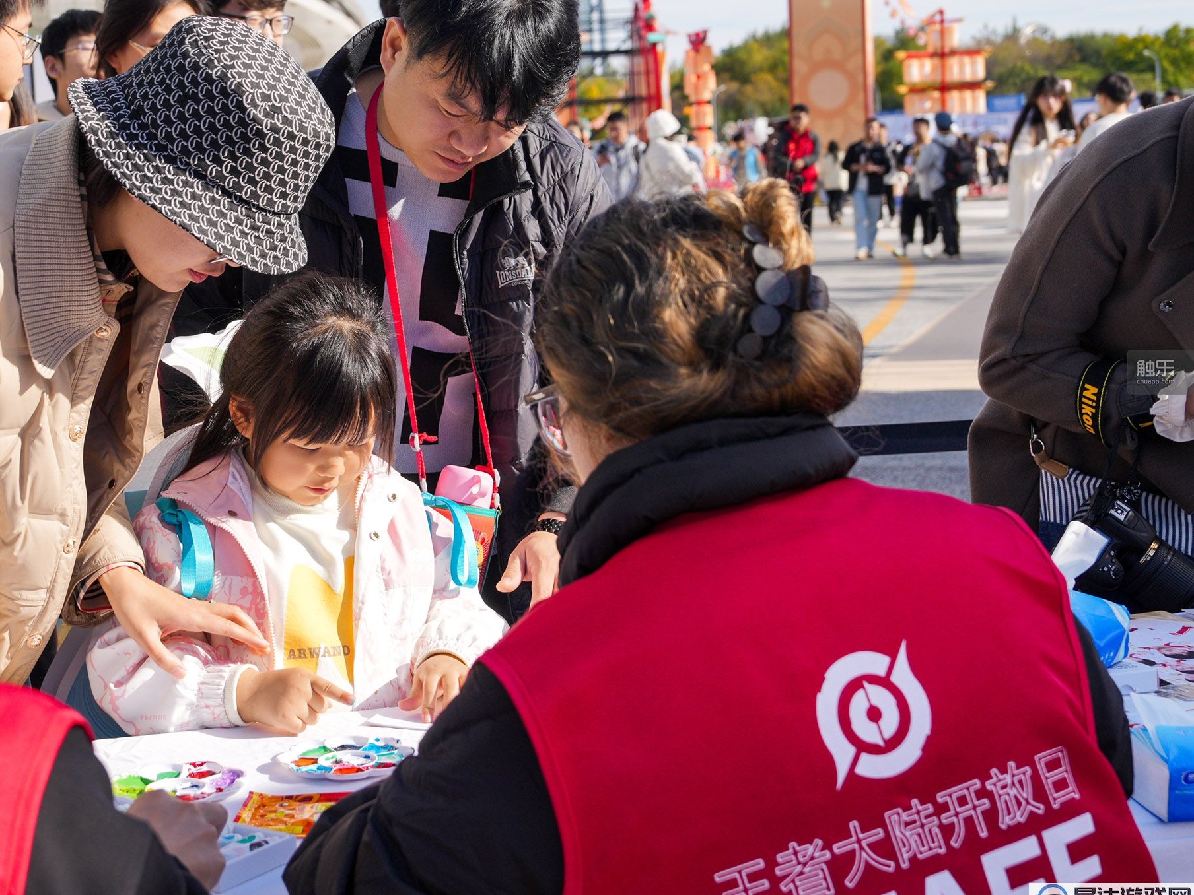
Prompt: The patterned bucket hat at (215, 140) — how wide is it in reality?
A: 0.4m
B: 0.1m
C: 0.2m
D: 0.3m
Response: D: 0.3m

Prompt: How far away from the viewer does the woman wearing bucket hat at (80, 325) sit?
A: 8.7m
B: 1.0m
C: 2.1m
D: 4.3m
Response: C: 2.1m

